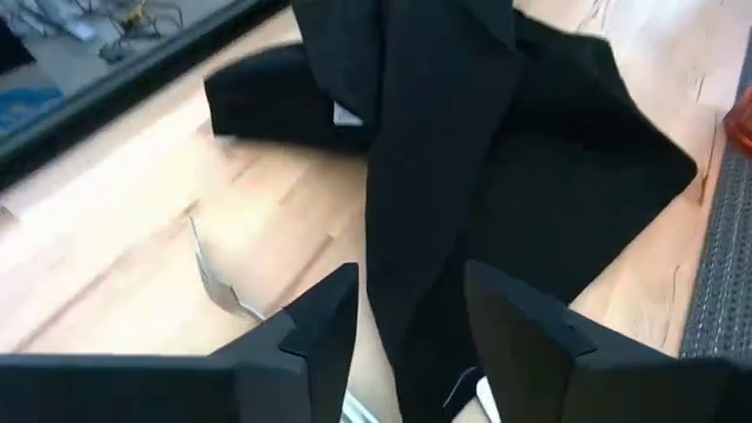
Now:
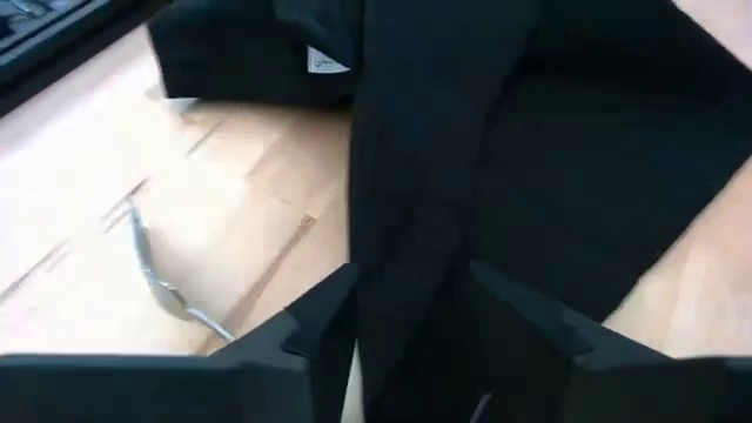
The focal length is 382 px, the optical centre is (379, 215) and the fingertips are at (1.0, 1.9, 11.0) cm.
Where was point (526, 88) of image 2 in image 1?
[506, 143]
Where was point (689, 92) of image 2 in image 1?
[625, 148]
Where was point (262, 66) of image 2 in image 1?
[295, 117]
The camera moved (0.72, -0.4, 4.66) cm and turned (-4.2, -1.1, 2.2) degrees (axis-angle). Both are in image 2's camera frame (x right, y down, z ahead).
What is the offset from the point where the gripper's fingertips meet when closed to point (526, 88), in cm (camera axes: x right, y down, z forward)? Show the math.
Same point in image 1: (506, 143)
Lens distortion: small
Without the rotation = (506, 143) rotated by (4.2, 1.1, -2.2) degrees = (513, 108)
Shift in y = 108 − 88 = 20 px
Pixels from centre = 108 − 215 = -107 px
Depth = (focal length × move down − pixels from centre × move ahead) ÷ shift = (382 × (-0.4) − (-107) × 4.66) ÷ 20 = (-152.8 − (-498.62)) ÷ 20 = 345.82 ÷ 20 = 17.3 cm
Right of the camera ≈ 6.8 cm
Down from the camera ≈ -5.8 cm
From the fingertips = (right, down, depth) − fingertips = (6.8, -5.8, 17.3) − (1.0, 1.9, 11.0) = (5.8, -7.7, 6.3) cm
Would the fingertips close on that exact spot? no
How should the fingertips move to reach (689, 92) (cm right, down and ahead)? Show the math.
Same point in image 1: (625, 148)
Lens distortion: small
Without the rotation = (625, 148) rotated by (4.2, 1.1, -2.2) degrees = (636, 108)
Shift in x = 636 − 689 = -53 px
Pixels from centre = 636 − 379 = 257 px
Depth = (focal length × move right − pixels from centre × move ahead) ÷ shift = (382 × 0.72 − 257 × 4.66) ÷ (-53) = (275.04 − 1197.62) ÷ (-53) = -922.58 ÷ (-53) = 17.4 cm
Right of the camera ≈ 14.3 cm
Down from the camera ≈ -5.7 cm
From the fingertips = (right, down, depth) − fingertips = (14.3, -5.7, 17.4) − (1.0, 1.9, 11.0) = (13.3, -7.6, 6.4) cm
Would the fingertips close on that exact spot? no
